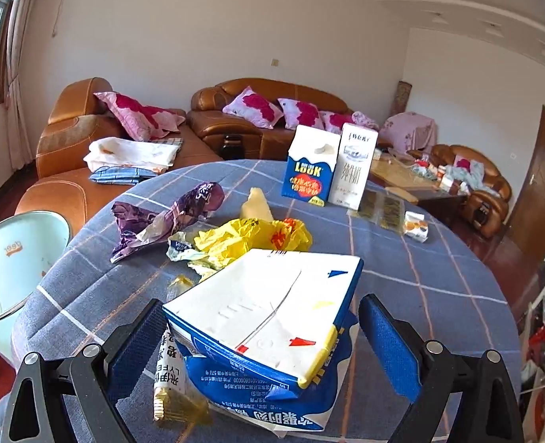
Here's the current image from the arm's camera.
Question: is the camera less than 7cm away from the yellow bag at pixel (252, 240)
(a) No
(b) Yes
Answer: a

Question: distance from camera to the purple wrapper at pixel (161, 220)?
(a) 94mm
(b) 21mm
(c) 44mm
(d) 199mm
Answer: d

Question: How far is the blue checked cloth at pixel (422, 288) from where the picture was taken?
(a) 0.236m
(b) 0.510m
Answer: a

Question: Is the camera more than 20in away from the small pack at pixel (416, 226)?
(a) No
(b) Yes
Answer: a

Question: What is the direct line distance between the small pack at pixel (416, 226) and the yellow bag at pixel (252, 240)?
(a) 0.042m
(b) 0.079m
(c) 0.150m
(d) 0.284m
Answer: d

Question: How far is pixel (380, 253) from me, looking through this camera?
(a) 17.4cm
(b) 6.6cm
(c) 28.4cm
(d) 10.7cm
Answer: c

